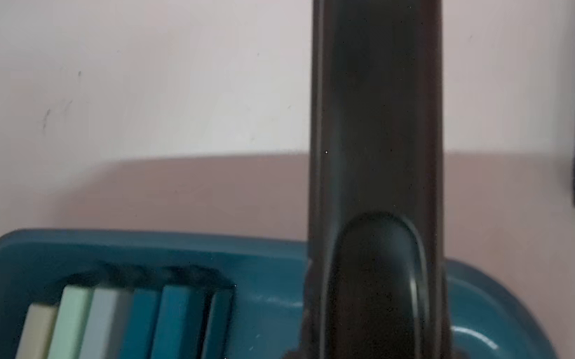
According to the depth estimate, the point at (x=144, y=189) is 377 mm from the camera.
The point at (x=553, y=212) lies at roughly 228 mm from the camera.
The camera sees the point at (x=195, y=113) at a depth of 373 mm.
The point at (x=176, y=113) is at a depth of 382 mm.
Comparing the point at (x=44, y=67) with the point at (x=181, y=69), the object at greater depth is the point at (x=44, y=67).
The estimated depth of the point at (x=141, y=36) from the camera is 428 mm.
